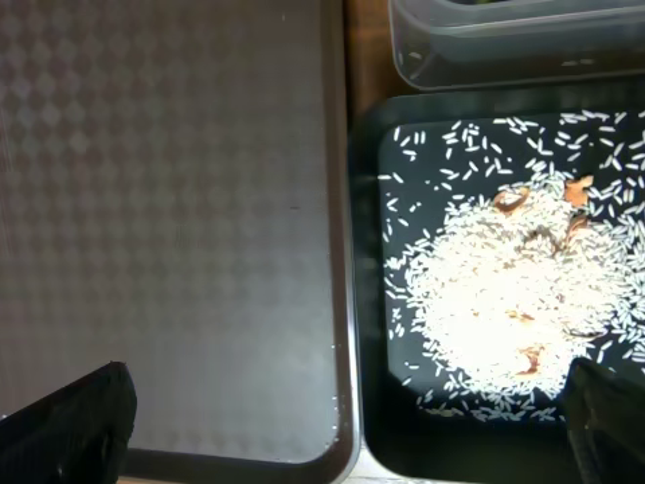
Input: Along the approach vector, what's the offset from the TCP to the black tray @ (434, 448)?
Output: Estimated 102 mm.
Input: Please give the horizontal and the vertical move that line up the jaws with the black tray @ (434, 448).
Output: Correction is 53 mm right and 137 mm down.
